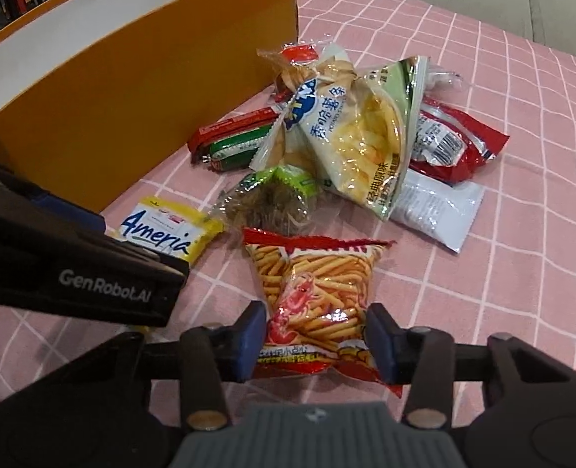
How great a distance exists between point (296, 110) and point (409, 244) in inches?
4.30

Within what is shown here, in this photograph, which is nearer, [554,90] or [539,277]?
[539,277]

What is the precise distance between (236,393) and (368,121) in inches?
6.81

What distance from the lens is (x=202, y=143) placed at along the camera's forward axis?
271mm

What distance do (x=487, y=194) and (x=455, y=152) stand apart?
0.135 feet

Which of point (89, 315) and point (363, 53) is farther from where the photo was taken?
point (363, 53)

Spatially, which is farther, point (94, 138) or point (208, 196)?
point (208, 196)

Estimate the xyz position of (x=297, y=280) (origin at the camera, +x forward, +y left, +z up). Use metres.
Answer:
(0.169, -0.004, -0.021)

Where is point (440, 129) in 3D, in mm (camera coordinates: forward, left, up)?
(245, -108, 75)

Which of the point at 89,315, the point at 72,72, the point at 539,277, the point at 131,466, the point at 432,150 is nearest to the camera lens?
the point at 131,466

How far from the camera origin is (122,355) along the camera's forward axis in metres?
0.081

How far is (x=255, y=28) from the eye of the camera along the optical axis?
0.275m

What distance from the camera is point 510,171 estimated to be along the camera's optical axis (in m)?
0.257

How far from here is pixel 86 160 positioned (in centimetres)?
22.8

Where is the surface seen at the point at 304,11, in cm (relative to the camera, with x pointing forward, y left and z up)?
(42.4, -1.6, 28.7)

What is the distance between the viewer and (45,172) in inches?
8.08

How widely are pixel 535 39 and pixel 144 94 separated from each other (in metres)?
0.561

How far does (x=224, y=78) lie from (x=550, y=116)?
314mm

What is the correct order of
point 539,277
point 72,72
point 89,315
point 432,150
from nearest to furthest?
point 89,315 → point 72,72 → point 539,277 → point 432,150

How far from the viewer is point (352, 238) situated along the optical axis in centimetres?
23.6

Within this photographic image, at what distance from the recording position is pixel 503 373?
6.7 cm

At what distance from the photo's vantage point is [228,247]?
23.9 centimetres

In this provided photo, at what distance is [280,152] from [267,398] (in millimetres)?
154
